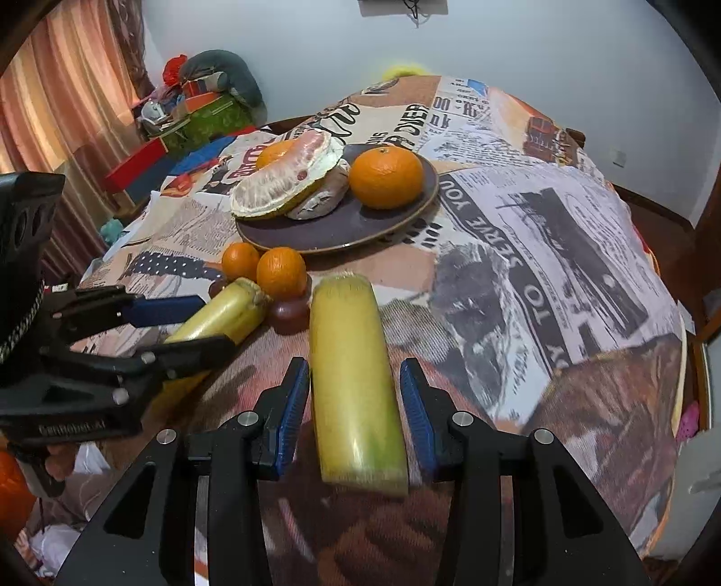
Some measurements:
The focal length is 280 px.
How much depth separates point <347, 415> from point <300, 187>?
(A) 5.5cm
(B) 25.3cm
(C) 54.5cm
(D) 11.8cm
(D) 11.8cm
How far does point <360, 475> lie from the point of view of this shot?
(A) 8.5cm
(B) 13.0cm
(A) 8.5cm
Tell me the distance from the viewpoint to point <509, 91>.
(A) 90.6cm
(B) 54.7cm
(A) 90.6cm
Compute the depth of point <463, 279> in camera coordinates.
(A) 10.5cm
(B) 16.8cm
(B) 16.8cm
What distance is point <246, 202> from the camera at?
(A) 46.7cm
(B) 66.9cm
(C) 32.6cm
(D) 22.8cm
(D) 22.8cm
